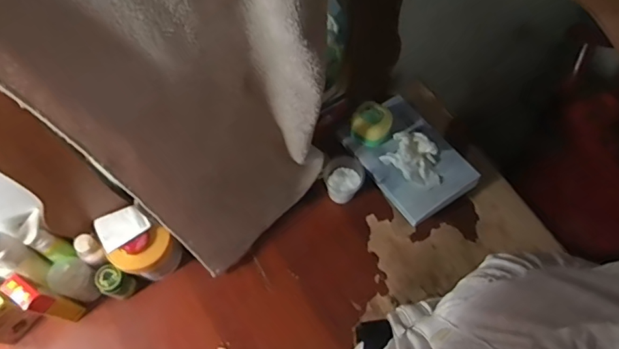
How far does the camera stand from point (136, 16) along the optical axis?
1.297 ft

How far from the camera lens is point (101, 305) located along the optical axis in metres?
0.737

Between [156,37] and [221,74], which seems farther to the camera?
[221,74]

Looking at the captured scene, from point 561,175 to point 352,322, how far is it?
0.719m

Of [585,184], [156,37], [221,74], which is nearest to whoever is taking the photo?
[156,37]

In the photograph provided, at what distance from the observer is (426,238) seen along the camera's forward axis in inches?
30.80

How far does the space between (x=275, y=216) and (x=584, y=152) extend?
0.744 m

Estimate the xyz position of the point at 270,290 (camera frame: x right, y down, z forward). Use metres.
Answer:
(-0.061, 0.181, 0.738)

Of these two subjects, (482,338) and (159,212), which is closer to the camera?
(482,338)

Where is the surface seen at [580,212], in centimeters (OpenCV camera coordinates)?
(63.7, 9.0, 111.0)

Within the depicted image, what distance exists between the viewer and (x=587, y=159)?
1047 mm

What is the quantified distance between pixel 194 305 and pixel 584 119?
0.911 m

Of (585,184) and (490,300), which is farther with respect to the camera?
(585,184)

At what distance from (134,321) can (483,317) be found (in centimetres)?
58.7

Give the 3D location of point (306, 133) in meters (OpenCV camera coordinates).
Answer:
(-0.004, -0.054, 0.627)

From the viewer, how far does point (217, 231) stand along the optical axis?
2.202 feet

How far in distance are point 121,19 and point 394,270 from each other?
544 millimetres

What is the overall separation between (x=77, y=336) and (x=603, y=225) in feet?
3.610

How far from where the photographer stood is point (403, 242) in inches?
30.60

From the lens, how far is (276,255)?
30.16 inches

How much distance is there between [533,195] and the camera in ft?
4.092

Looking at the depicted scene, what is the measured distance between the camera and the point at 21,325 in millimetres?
700

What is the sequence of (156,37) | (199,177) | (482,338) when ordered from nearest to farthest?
(482,338)
(156,37)
(199,177)
